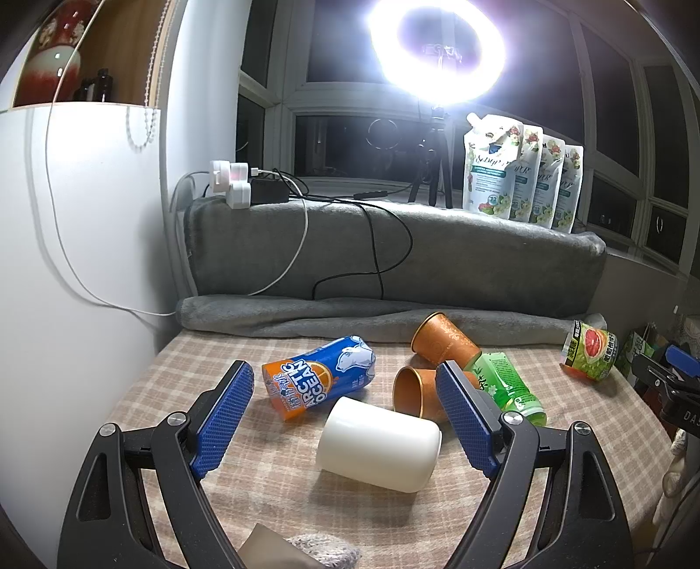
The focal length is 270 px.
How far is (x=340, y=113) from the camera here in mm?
958

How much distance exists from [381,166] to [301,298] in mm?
881

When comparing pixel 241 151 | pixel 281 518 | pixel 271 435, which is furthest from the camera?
pixel 241 151

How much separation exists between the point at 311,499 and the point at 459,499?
0.138 meters

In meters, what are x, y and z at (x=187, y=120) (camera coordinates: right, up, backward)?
(-0.313, 0.339, -0.386)

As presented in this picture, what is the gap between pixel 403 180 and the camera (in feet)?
3.653

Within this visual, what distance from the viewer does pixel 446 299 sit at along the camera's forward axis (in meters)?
0.429

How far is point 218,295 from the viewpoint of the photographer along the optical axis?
427mm

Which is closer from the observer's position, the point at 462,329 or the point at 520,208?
the point at 462,329

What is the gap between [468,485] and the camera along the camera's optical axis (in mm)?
194

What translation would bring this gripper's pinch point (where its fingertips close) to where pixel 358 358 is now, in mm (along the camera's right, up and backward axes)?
(16, -40, -163)

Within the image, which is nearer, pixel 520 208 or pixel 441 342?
pixel 441 342

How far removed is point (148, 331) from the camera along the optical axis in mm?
375

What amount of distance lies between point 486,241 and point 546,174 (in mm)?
287

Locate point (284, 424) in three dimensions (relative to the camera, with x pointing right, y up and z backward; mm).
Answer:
(-67, -147, -266)

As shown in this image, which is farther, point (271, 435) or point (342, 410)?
point (271, 435)

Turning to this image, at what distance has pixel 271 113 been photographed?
2.968ft

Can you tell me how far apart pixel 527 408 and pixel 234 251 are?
1.504 ft

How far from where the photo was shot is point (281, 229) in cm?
39.6

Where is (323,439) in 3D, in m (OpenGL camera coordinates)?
(-0.017, -0.118, -0.191)

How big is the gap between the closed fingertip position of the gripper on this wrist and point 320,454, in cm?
11.7

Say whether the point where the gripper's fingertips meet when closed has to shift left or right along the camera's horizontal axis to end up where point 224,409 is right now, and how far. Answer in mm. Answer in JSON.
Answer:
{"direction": "left", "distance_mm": 43}

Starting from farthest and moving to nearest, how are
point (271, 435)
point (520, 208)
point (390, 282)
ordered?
point (520, 208) → point (390, 282) → point (271, 435)

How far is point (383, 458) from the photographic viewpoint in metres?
0.178

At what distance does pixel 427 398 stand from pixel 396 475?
8.5 cm

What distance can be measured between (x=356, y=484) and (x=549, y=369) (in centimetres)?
36.0

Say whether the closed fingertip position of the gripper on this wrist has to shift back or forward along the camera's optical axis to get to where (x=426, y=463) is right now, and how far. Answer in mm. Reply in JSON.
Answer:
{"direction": "forward", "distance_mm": 40}
